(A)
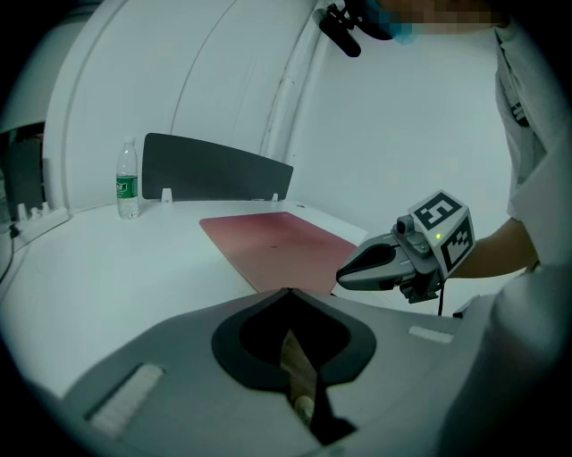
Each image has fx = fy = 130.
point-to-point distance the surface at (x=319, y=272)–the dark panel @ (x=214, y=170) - 565mm
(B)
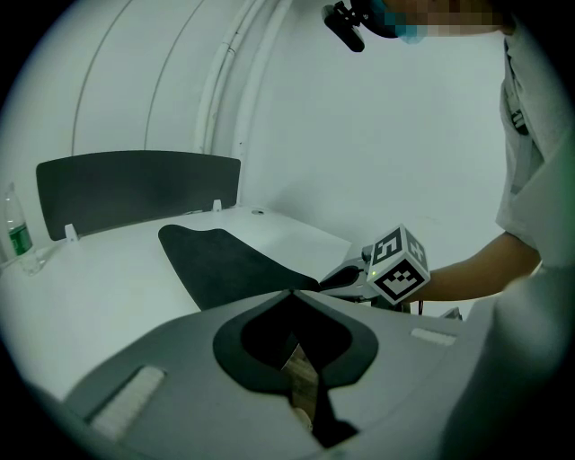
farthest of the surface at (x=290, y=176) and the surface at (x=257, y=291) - the surface at (x=290, y=176)
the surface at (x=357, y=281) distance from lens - 210mm
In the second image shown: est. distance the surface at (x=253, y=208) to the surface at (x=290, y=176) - 273mm
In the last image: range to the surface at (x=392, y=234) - 173mm
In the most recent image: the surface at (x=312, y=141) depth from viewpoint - 613mm
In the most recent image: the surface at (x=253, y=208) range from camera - 750mm
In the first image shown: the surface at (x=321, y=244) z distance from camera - 454mm
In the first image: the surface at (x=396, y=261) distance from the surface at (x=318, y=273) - 179mm
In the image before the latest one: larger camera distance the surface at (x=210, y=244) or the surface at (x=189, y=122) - the surface at (x=189, y=122)
